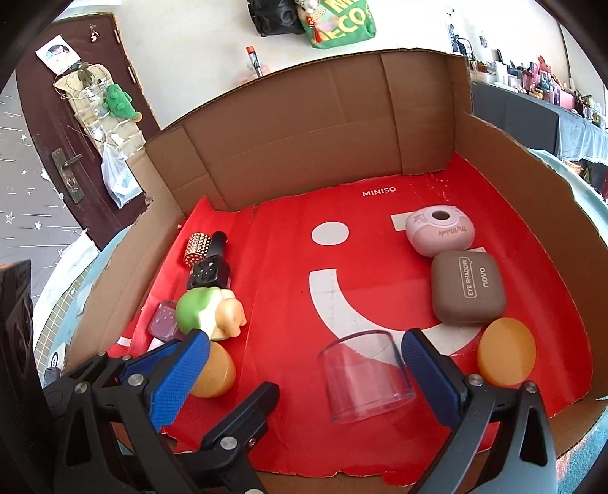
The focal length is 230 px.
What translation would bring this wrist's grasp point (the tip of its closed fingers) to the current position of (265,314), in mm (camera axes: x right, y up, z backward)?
(-28, 2, -28)

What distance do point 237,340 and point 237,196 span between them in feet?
0.585

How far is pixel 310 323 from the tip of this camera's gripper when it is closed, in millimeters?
14

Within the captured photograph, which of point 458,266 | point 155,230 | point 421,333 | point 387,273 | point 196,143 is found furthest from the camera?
point 155,230

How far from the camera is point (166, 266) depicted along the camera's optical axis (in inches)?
7.70

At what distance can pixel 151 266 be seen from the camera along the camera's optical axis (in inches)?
8.75

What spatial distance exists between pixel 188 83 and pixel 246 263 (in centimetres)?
131.1

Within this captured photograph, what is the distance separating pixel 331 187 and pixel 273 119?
0.319 ft

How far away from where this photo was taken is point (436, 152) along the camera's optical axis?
19.7 centimetres

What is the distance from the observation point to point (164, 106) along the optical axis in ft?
3.061

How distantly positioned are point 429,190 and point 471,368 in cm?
17.1

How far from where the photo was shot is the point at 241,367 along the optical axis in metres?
0.134

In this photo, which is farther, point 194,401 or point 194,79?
point 194,79

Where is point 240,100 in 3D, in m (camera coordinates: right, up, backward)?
(-0.061, 0.157, -0.177)

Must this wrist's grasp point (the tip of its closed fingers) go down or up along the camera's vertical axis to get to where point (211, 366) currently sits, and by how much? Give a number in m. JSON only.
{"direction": "down", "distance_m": 0.023}

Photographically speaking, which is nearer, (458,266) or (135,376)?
(135,376)

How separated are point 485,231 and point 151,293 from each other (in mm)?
289

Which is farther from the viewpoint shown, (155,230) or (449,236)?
(155,230)

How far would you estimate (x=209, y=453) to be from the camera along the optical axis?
60mm

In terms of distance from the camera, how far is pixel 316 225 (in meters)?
0.208

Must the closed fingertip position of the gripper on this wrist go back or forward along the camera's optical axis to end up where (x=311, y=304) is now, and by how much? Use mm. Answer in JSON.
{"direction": "forward", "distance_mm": 23}

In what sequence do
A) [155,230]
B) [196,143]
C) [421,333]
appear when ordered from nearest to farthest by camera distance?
[421,333]
[196,143]
[155,230]

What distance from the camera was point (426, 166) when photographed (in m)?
0.211

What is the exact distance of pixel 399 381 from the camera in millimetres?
85

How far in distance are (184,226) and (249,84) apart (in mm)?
160

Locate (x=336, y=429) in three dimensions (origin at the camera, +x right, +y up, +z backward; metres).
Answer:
(0.016, -0.084, -0.096)

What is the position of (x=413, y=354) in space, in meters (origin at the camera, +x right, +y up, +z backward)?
(0.049, -0.041, -0.091)
